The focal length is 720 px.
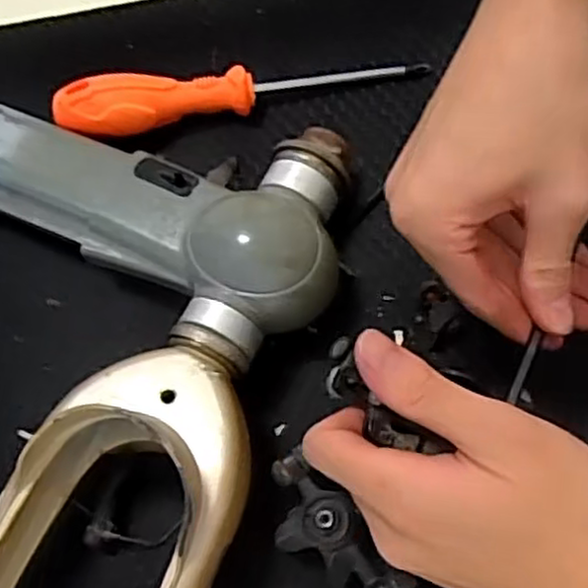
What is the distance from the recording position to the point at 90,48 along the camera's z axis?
451 mm

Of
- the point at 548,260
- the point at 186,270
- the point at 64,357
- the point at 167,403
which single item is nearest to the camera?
the point at 548,260

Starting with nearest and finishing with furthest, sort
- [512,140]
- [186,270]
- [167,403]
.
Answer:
[512,140] < [167,403] < [186,270]

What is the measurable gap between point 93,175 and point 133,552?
0.632 feet

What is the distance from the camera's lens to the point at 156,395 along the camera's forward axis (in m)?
0.320

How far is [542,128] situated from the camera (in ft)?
0.820

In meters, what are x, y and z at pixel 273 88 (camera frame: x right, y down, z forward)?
(-0.010, -0.112, 0.419)

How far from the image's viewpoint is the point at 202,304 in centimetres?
34.2

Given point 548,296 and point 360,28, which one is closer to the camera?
point 548,296

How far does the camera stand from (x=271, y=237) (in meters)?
0.349

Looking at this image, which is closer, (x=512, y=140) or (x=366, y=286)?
(x=512, y=140)

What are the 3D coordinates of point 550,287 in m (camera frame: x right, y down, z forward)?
(0.102, -0.002, 0.284)

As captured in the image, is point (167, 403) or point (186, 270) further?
point (186, 270)

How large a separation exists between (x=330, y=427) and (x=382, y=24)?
263 millimetres

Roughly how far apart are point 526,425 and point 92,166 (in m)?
0.262

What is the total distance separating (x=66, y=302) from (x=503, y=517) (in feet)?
0.867

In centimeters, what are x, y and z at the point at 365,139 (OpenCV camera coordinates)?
(4.1, -8.4, 41.3)

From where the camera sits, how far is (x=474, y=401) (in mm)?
250

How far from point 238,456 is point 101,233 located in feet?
0.449

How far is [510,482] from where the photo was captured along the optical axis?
0.762 feet

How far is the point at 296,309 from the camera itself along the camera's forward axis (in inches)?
13.61

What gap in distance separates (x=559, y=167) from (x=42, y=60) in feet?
1.057

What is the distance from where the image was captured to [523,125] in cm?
25.0
